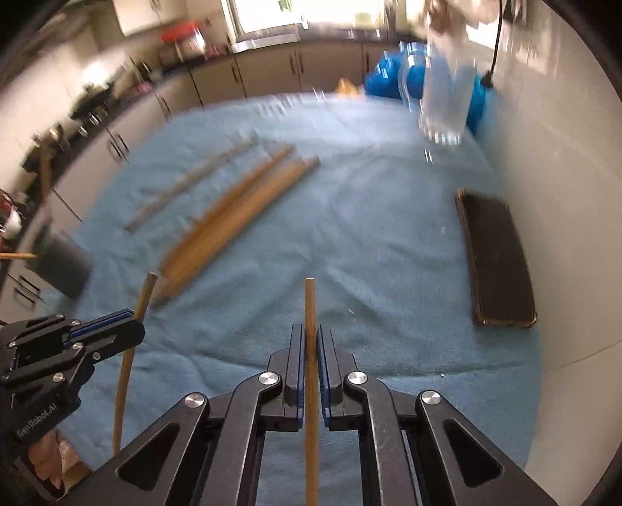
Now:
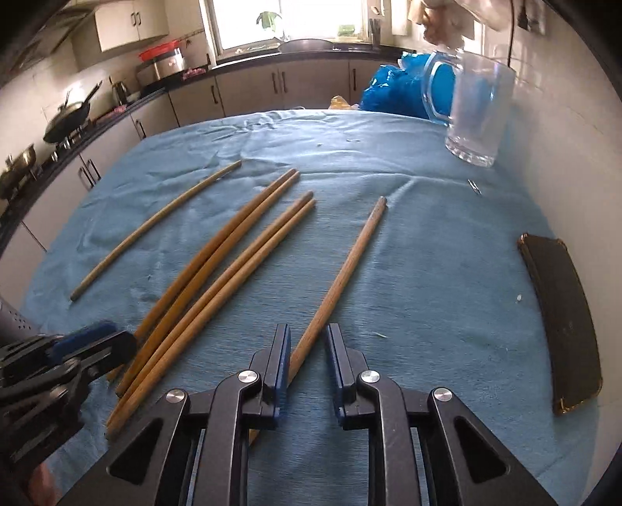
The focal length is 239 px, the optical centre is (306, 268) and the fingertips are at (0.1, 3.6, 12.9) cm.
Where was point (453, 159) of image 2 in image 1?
[419, 138]
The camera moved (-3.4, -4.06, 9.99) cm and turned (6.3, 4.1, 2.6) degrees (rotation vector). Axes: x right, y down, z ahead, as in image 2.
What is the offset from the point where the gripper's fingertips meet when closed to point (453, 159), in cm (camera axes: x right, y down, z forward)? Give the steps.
In image 1: (419, 138)
Lens distortion: too large to triangulate
Depth by eye ~ 23.1 cm
Right of the camera ~ 18.0 cm
Down from the camera ~ -13.4 cm
Offset = (right, down, depth) - fingertips = (18.0, -13.4, 23.1) - (0.1, 3.6, 12.9) = (17.9, -17.0, 10.2) cm
Between the fingers? no
